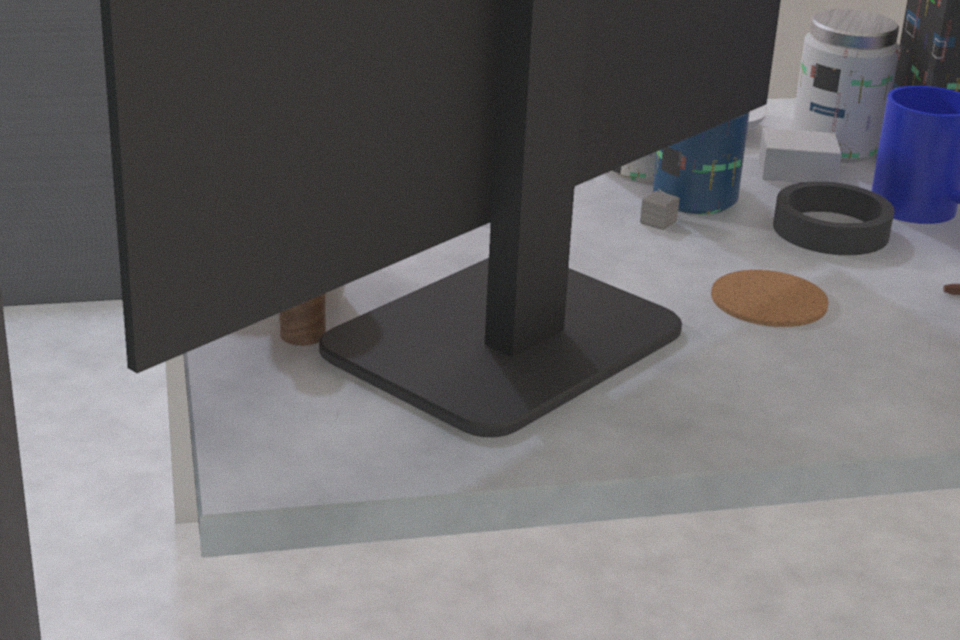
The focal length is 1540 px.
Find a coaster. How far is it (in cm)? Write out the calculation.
Location: (769, 298)
Edge pixels: (712, 288), (827, 307)
Size in pixels = √((827 - 712)² + (307 - 288)²) = 117 px
Actual size ≈ 8.4 cm
Depth = focal length · actual size / size in pixels = 1540 · 8.4 / 117 = 110.6 cm
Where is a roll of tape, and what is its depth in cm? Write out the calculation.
Location: (836, 203)
Edge pixels: (775, 210), (891, 226)
Size in pixels = √((891 - 775)² + (226 - 210)²) = 117 px
Actual size ≈ 9.1 cm
Depth = focal length · actual size / size in pixels = 1540 · 9.1 / 117 = 119.8 cm
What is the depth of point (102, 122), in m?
2.454
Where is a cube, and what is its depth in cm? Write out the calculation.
Location: (659, 210)
Edge pixels: (641, 206), (677, 214)
Size in pixels = √((677 - 641)² + (214 - 206)²) = 37 px
Actual size ≈ 3.0 cm
Depth = focal length · actual size / size in pixels = 1540 · 3.0 / 37 = 124.9 cm
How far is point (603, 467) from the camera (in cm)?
93.6
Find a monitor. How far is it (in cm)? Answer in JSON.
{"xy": [401, 164], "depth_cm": 91.9}
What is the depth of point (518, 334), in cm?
102.7
